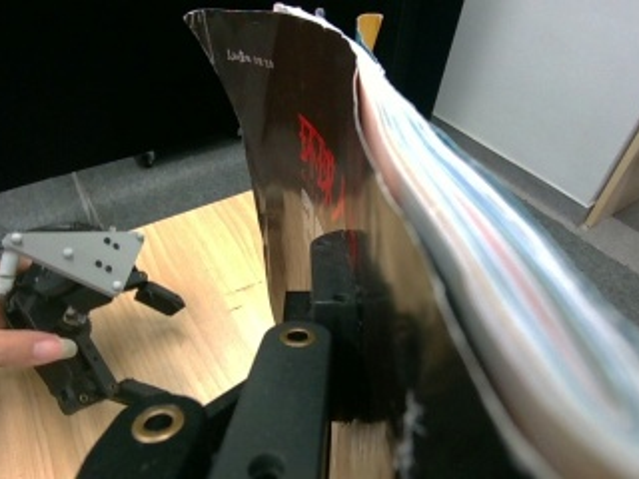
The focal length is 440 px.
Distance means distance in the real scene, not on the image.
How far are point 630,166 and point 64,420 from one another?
1544 mm

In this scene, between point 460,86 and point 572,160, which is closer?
point 572,160

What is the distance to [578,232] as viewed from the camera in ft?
4.746

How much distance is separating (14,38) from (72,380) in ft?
3.657

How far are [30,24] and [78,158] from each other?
15.24 inches

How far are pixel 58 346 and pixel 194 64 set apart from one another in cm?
124.7

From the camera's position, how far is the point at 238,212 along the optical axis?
1.764ft

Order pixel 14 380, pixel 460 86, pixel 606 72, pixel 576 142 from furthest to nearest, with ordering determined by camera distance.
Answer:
pixel 460 86, pixel 576 142, pixel 606 72, pixel 14 380

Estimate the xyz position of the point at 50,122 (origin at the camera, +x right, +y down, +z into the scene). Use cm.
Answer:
(-75.3, -32.8, 120.4)

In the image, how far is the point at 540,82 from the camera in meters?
1.414

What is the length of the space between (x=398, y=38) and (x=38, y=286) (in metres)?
1.400

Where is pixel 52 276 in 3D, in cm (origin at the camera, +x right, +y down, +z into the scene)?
(-17.3, 2.4, 27.8)

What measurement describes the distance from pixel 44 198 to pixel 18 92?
1.359 ft

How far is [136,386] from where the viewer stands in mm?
318

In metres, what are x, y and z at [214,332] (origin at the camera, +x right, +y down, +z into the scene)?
(-0.099, 0.088, 0.410)

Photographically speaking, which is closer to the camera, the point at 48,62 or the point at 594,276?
the point at 48,62

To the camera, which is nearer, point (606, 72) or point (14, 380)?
point (14, 380)

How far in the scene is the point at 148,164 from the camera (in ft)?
5.161

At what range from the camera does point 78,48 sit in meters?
1.132

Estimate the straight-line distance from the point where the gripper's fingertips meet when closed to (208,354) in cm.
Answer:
31.5

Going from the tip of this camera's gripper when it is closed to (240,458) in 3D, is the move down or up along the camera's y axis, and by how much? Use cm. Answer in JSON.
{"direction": "down", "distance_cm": 2.0}

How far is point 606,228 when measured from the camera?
1.460m

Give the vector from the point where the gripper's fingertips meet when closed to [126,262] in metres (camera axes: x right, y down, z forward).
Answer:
(-0.142, 0.010, 0.188)

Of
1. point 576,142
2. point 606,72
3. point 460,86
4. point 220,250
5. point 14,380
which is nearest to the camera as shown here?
point 14,380

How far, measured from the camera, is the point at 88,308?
304mm

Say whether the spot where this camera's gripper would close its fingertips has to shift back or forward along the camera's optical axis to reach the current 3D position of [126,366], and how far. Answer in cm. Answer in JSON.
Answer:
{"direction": "forward", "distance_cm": 26.8}

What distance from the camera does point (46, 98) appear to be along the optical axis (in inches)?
45.77
